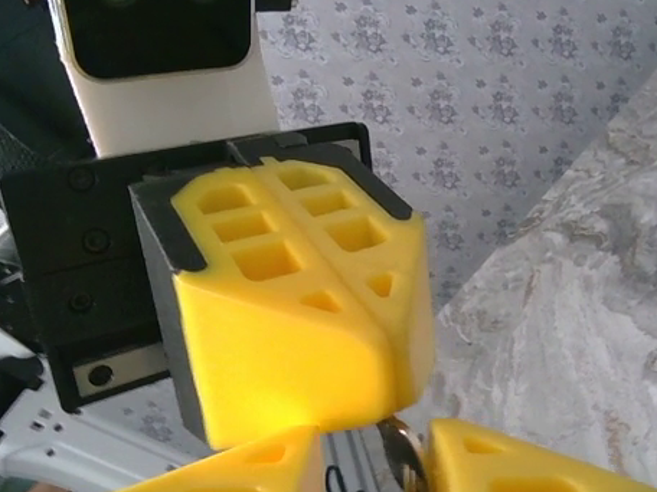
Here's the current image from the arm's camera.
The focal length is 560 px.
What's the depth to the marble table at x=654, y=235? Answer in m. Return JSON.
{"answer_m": 0.497}

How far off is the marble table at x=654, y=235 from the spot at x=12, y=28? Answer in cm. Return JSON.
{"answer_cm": 51.3}

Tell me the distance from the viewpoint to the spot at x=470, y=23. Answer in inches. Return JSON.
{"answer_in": 27.3}

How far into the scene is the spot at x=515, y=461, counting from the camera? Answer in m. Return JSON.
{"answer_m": 0.073}

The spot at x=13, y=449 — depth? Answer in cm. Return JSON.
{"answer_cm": 42.4}

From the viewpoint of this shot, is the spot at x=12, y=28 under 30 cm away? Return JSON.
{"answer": true}

